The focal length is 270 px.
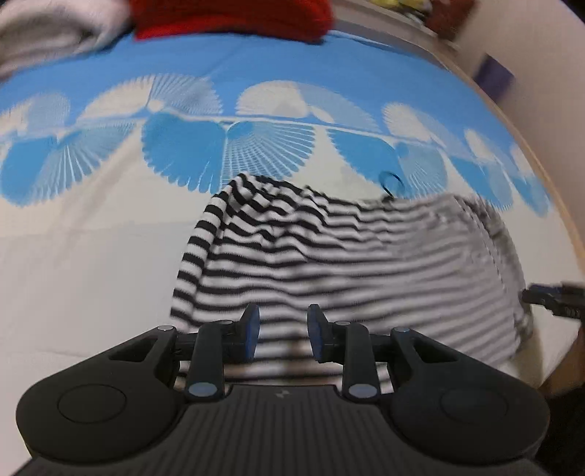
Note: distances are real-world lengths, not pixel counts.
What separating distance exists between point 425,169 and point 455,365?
47.7 cm

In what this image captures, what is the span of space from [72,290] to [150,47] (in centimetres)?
60.8

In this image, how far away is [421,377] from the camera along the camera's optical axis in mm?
61

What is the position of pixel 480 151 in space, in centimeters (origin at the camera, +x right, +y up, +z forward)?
(53.9, 25.6, 58.2)

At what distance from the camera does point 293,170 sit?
0.364m

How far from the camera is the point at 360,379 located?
65 mm

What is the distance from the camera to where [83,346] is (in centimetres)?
19.7

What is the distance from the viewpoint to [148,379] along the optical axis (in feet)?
0.193

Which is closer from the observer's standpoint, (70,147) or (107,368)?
(107,368)

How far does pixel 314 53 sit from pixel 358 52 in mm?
207

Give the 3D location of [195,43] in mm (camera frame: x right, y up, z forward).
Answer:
(-229, 503, 516)

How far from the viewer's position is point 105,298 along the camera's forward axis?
0.743ft

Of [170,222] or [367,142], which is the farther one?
[367,142]

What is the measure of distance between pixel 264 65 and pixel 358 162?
330 mm

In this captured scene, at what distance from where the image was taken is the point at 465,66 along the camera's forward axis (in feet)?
3.386

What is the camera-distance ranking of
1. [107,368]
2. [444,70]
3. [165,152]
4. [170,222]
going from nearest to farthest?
1. [107,368]
2. [170,222]
3. [165,152]
4. [444,70]

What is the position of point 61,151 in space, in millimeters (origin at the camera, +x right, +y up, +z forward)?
(-346, 142, 291)

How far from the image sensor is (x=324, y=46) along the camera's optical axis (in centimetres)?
65.9

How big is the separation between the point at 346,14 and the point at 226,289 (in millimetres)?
1336

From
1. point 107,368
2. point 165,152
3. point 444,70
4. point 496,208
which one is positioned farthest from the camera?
point 444,70

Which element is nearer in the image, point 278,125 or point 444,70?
point 278,125

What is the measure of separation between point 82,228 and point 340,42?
0.903 meters

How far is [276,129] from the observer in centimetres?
40.2
